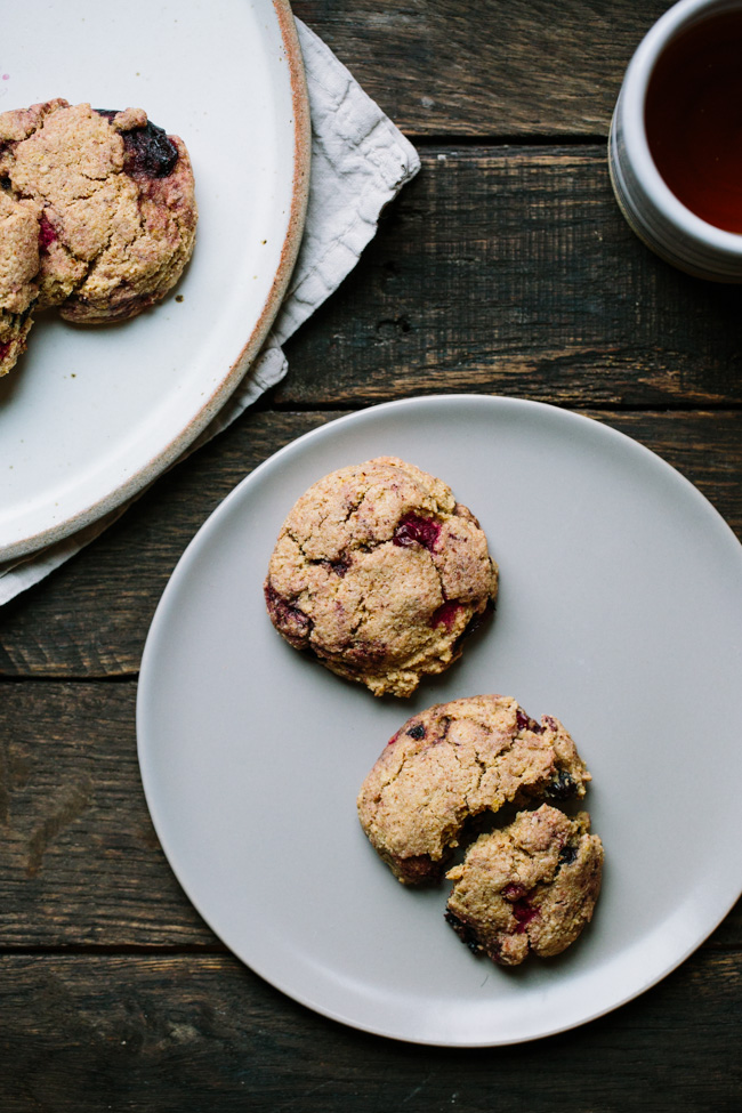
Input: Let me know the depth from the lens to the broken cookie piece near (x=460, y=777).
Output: 366 mm
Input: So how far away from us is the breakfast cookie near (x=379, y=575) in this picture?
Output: 366 mm
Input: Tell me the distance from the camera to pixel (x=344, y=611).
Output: 367 mm
